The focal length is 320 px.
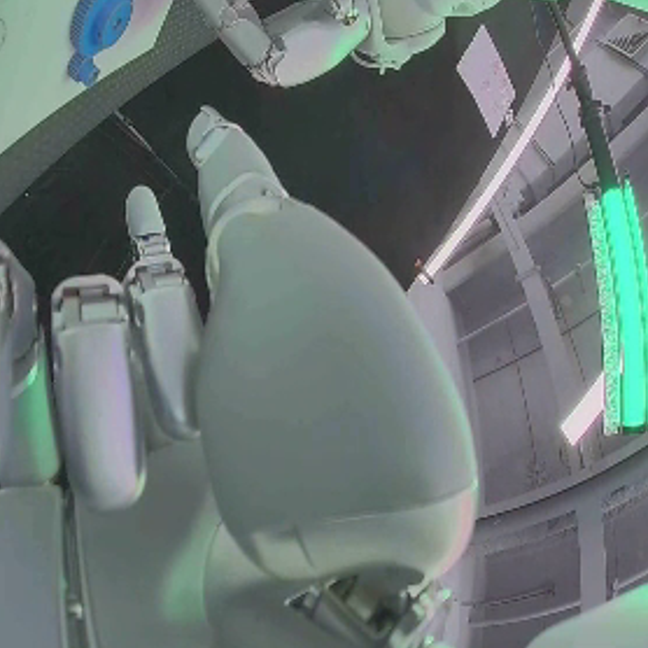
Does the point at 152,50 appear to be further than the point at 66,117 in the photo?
Yes

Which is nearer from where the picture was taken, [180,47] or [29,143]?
[29,143]

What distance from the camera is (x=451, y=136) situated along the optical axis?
1095 mm

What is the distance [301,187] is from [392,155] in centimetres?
34.8

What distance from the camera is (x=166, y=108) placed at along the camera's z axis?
86.0cm

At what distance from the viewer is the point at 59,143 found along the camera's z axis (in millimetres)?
214

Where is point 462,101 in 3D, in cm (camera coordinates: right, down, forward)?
(57.2, -63.8, 105.3)

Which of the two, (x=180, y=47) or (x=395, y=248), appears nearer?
(x=180, y=47)

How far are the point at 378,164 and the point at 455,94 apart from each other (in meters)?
0.389

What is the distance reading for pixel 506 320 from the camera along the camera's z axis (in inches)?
125.94

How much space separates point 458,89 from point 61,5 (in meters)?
1.272

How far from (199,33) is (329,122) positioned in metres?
0.623

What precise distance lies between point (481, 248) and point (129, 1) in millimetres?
3481

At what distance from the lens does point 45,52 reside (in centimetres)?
11.5

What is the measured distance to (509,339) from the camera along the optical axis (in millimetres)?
3113

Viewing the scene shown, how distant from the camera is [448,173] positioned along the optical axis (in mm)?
1148

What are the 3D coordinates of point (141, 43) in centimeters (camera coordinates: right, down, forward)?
(-19.7, -25.5, 25.2)

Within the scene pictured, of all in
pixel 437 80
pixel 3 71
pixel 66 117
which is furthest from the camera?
pixel 437 80

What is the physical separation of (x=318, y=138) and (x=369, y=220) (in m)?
0.306

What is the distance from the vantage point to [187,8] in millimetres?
311

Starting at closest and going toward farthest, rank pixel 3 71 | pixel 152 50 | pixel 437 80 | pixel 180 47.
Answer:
pixel 3 71 < pixel 152 50 < pixel 180 47 < pixel 437 80

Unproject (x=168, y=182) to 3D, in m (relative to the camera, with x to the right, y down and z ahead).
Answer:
(-0.524, -0.383, 0.938)

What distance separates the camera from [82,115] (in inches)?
9.04
